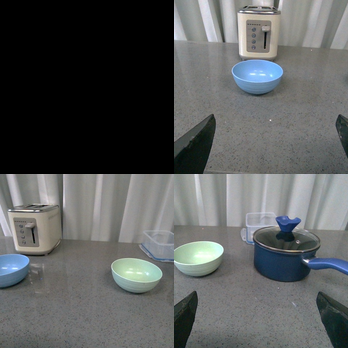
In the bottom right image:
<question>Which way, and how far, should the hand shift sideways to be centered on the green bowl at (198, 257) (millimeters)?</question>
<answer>left by 141 mm</answer>
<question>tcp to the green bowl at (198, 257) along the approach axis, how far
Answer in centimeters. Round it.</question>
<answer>around 30 cm</answer>
